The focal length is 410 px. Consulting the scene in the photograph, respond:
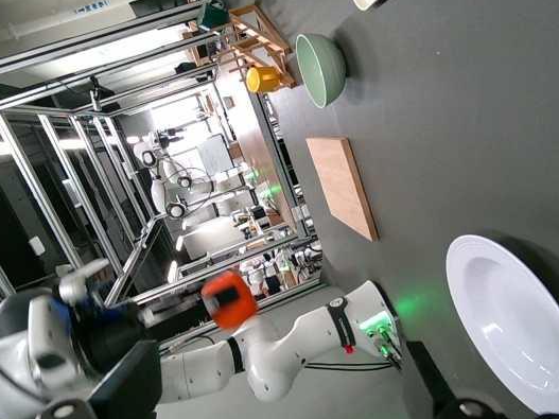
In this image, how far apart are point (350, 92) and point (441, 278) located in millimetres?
363

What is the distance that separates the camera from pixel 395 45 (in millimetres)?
528

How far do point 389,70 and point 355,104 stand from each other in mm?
172

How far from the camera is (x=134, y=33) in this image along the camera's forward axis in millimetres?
1468

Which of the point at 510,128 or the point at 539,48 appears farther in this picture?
the point at 510,128

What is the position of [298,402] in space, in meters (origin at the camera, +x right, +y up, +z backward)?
(0.053, -0.524, -1.106)

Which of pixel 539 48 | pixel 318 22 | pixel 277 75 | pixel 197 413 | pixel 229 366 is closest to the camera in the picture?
pixel 539 48

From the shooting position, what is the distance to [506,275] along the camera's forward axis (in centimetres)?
45.4

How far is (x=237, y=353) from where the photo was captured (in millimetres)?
1032

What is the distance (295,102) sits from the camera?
1187 millimetres

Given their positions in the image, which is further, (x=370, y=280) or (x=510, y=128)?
(x=370, y=280)

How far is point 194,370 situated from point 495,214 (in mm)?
787

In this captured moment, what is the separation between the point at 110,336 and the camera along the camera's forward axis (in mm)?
435

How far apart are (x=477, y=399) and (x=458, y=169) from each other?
1.461 feet

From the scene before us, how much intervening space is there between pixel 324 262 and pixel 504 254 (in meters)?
1.339

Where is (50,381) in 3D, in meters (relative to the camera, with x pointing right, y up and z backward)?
(-0.212, -0.160, -0.388)

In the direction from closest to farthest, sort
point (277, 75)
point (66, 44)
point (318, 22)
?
point (318, 22) < point (277, 75) < point (66, 44)

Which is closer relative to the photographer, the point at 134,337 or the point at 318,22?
the point at 134,337

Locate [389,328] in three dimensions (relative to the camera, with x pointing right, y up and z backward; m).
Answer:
(0.276, -0.297, -1.009)

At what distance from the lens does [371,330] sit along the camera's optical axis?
39.94 inches

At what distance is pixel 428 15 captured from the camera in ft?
1.426

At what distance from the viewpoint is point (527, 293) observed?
43.3cm

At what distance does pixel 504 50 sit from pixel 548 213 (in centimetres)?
15.5
